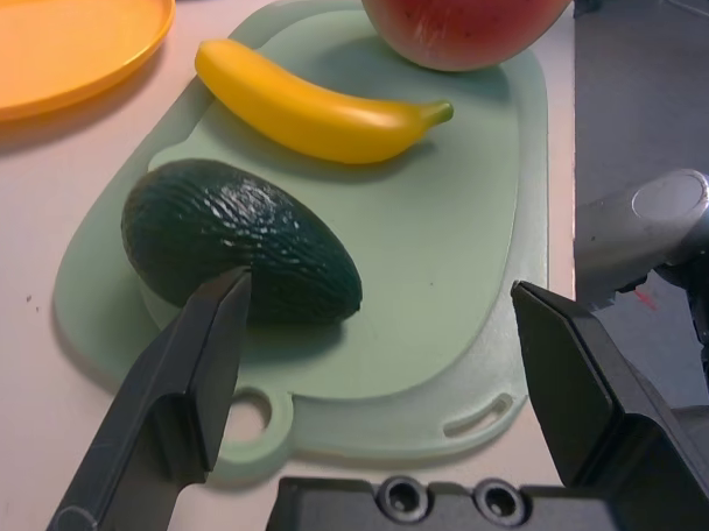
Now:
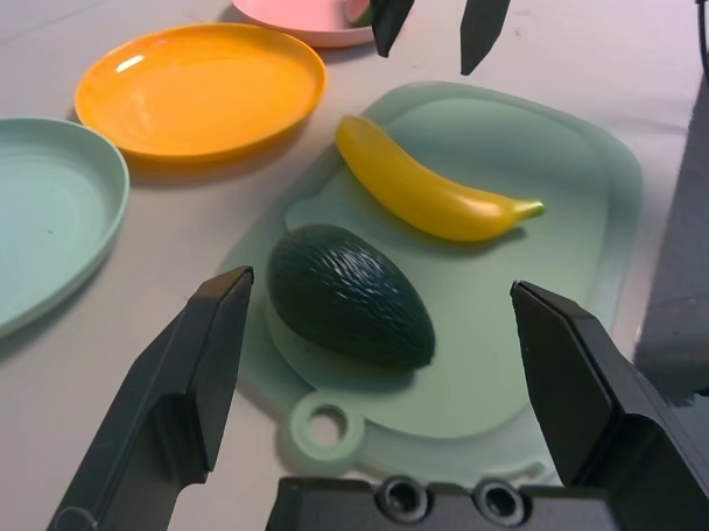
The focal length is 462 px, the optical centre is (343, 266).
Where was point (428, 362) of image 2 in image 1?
[357, 308]
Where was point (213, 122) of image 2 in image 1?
[35, 70]
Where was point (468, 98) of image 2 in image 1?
[345, 9]
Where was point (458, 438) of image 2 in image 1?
[407, 390]
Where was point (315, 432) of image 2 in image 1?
[233, 427]
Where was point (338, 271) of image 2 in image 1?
[216, 213]
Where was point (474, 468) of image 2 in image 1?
[431, 421]
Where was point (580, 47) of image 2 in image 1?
out of view
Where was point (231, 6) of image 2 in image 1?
out of view
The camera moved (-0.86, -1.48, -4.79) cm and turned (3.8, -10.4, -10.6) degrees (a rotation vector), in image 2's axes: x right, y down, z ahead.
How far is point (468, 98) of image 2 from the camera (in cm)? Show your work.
Same point in image 1: (345, 9)
Lens distortion: small
Without the rotation = (345, 9) rotated by (-3.8, 10.4, 10.6) degrees = (472, 54)
Shift in y = 54 - 98 = -44 px
Pixels from centre = 54 - 266 = -212 px
Depth = (focal length × move down - pixels from centre × move ahead) / shift = (462 × (-1.48) - (-212) × (-4.79)) / (-44) = (-683.76 - 1015.48) / (-44) = -1699.24 / (-44) = 38.6 cm
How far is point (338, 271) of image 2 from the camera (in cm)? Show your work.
Same point in image 1: (216, 213)
Lens distortion: small
Without the rotation = (216, 213) rotated by (-3.8, 10.4, 10.6) degrees = (311, 231)
Shift in y = 231 - 271 = -40 px
Pixels from centre = 231 - 266 = -35 px
Depth = (focal length × move down - pixels from centre × move ahead) / shift = (462 × (-1.48) - (-35) × (-4.79)) / (-40) = (-683.76 - 167.65) / (-40) = -851.41 / (-40) = 21.3 cm
